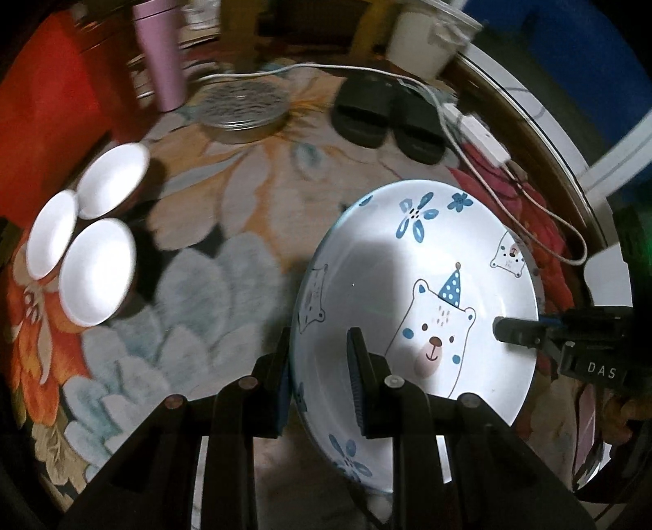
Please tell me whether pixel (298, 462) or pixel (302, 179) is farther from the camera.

pixel (302, 179)

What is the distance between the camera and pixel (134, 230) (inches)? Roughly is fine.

9 inches

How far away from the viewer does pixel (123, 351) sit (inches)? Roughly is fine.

7 inches

